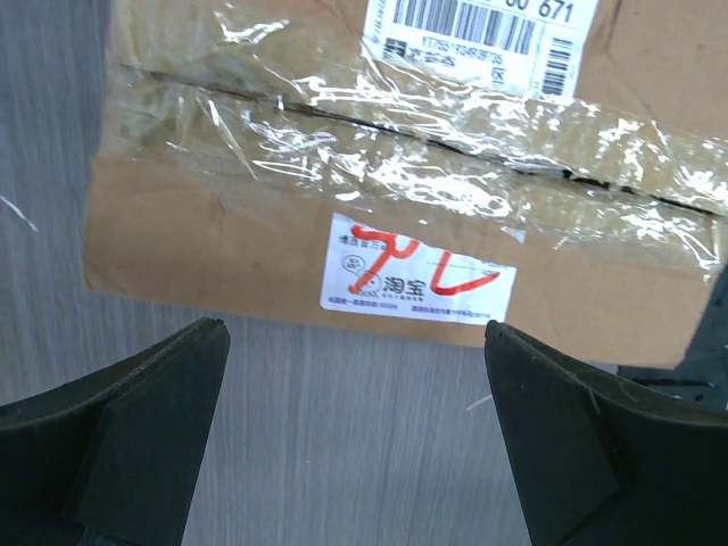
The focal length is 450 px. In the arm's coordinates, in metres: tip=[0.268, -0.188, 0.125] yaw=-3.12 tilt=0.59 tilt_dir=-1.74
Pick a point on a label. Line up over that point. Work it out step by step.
Label: pixel (382, 273)
Going straight down, the gripper lands at: (349, 309)
Offset right in the picture ≈ 0.012 m
Offset up in the picture ≈ 0.013 m
Picture right, in the arm's axes = (cos(yaw), sin(yaw)) = (cos(-3.12), sin(-3.12)) = (-1.000, -0.022)
Picture up, in the arm's axes = (-sin(yaw), cos(yaw)) = (0.022, -1.000)
Move = offset right × picture right + offset up × picture up = 0.012 × (-1.000, -0.022) + 0.013 × (0.022, -1.000) = (-0.012, -0.013) m
New position = tip + move = (0.268, -0.188) + (-0.012, -0.013) = (0.256, -0.201) m
Length of the move = √((-0.012)² + (-0.013)²) = 0.018 m
Lined up before the move (within 0.02 m)? 0.018 < 0.02, so yes
